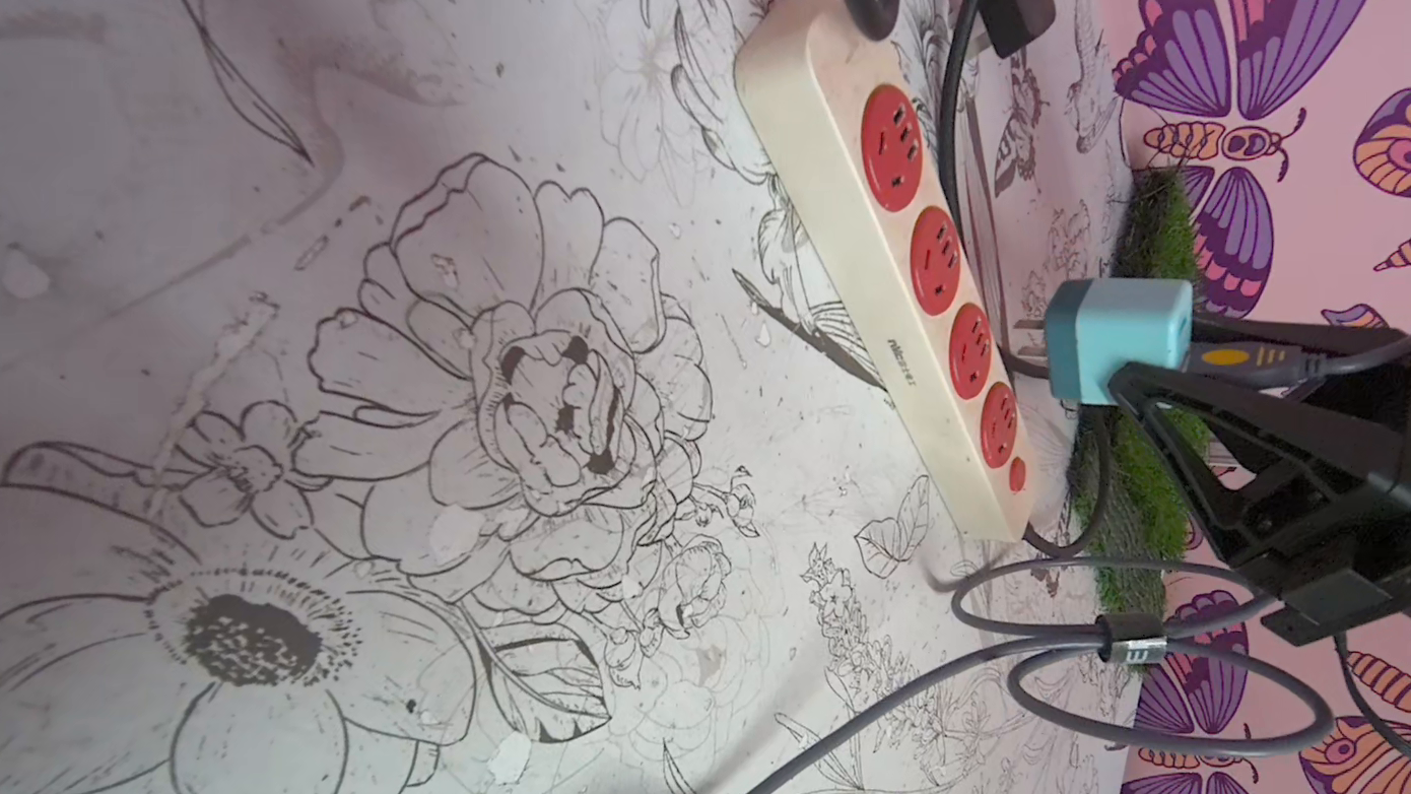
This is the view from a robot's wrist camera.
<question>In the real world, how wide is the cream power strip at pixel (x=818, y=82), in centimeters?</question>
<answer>~5cm</answer>
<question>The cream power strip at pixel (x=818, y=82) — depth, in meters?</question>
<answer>~0.20m</answer>
